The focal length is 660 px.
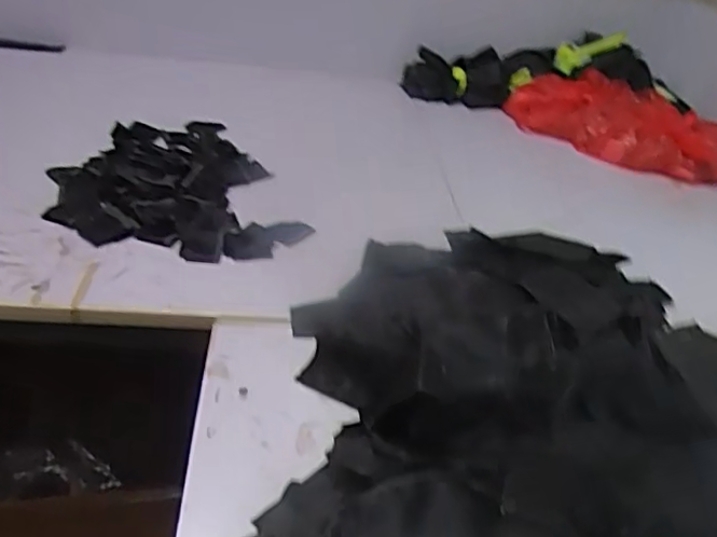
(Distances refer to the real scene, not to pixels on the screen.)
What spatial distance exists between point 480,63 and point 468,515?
3.736ft

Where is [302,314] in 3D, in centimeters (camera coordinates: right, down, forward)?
(-5.6, 4.6, 66.0)

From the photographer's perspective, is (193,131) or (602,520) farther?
(193,131)

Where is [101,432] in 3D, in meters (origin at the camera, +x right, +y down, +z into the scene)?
(-0.411, 0.263, 1.065)

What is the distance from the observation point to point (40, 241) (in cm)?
73.3

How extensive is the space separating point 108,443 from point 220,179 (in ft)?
1.604

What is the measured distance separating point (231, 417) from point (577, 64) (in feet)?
3.716

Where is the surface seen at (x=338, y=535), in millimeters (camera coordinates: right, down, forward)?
(-13, 166, 412)

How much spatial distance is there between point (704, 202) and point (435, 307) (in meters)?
0.726

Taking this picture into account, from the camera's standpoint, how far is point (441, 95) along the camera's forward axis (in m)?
1.373

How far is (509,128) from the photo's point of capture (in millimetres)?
1329

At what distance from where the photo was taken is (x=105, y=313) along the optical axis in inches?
25.53

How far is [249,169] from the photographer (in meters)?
0.931

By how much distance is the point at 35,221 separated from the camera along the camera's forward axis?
2.541ft

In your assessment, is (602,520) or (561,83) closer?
(602,520)

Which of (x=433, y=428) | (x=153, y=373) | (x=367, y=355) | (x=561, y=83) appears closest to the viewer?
(x=433, y=428)

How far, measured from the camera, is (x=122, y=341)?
68.9cm

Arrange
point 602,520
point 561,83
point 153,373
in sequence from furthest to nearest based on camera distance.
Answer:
1. point 561,83
2. point 153,373
3. point 602,520

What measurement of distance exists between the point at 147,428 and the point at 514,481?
31.17 inches

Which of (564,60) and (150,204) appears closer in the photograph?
(150,204)

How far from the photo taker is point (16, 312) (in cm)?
64.4

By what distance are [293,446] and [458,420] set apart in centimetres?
13.0

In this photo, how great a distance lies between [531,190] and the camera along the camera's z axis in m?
1.293
